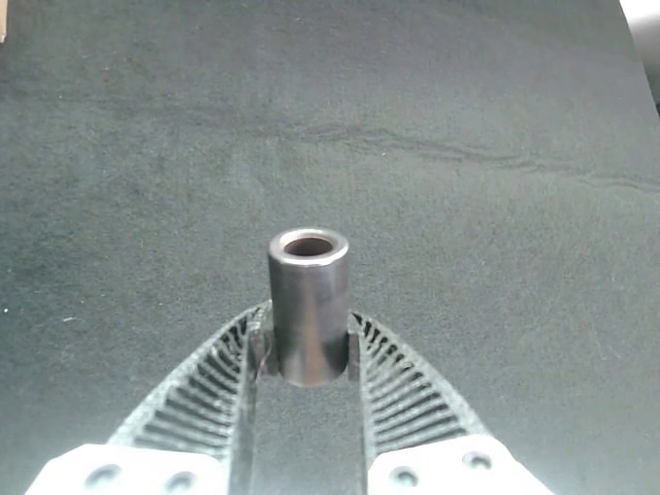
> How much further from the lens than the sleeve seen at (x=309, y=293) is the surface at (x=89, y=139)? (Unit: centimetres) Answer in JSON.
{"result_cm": 11.4}
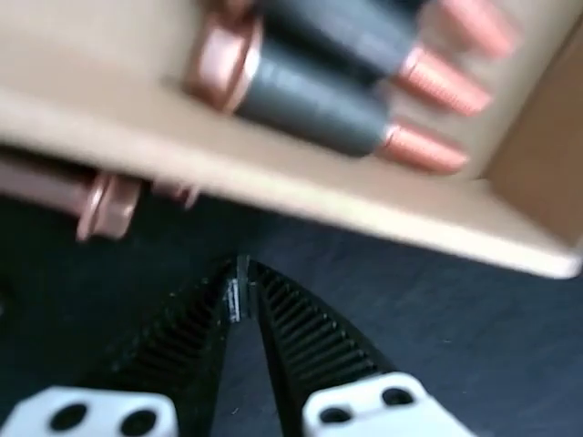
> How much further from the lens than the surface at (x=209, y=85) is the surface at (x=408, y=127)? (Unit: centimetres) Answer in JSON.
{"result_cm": 2.1}
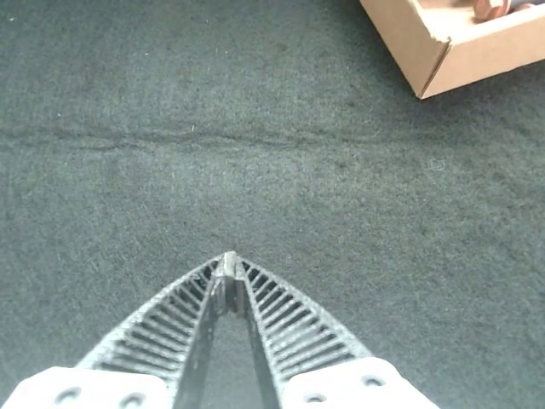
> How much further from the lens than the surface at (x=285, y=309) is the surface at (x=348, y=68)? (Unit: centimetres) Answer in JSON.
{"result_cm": 12.7}
